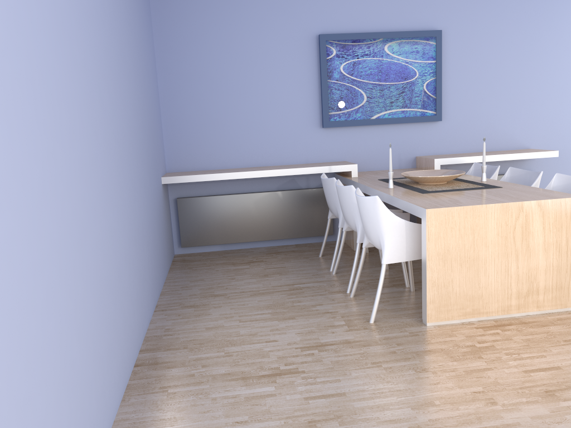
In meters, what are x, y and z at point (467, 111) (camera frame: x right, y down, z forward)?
(1.92, -1.08, 5.22)

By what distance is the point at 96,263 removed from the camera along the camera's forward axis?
6.89 ft

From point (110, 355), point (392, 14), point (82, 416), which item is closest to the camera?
point (82, 416)

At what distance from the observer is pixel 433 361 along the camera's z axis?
255 cm

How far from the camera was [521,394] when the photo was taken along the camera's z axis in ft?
7.24

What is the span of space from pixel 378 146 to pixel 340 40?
1.13 meters

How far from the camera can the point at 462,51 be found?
510 centimetres

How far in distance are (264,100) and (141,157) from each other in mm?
1820

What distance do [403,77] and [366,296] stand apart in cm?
253

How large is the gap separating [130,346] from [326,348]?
1.06 meters

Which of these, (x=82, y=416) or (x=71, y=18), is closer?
(x=82, y=416)

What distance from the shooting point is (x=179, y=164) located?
4927 millimetres

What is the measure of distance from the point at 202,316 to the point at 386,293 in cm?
132

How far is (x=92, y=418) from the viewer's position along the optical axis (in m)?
1.87

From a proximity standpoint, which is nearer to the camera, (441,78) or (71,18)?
(71,18)

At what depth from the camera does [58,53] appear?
180cm

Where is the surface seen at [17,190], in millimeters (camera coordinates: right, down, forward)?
(-735, -63, 1354)

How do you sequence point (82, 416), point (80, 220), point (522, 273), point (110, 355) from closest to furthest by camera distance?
point (82, 416) → point (80, 220) → point (110, 355) → point (522, 273)

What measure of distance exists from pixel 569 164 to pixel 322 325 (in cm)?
396

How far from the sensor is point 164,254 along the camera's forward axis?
4.27 m

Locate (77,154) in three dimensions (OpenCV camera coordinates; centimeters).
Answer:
(-82, -24, 195)

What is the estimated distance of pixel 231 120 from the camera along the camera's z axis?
4918 millimetres

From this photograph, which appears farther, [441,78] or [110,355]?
[441,78]
